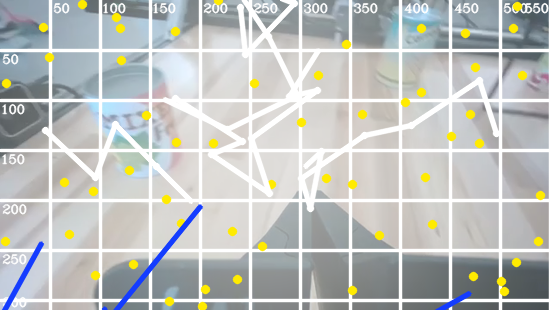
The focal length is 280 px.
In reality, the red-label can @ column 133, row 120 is six centimetres wide.
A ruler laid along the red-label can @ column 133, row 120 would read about ten centimetres.
